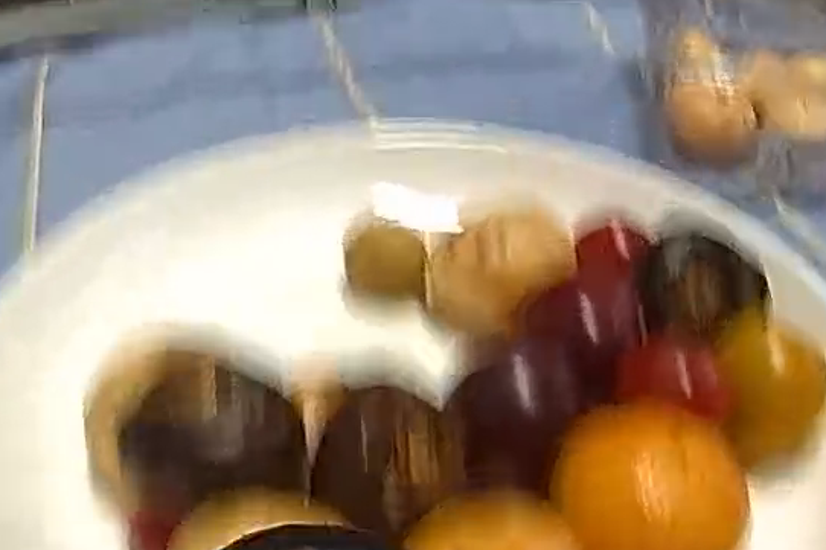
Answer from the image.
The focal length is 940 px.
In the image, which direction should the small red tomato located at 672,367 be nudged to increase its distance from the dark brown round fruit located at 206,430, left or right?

Right.

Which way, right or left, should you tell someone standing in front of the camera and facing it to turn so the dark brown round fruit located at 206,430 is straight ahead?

Right.

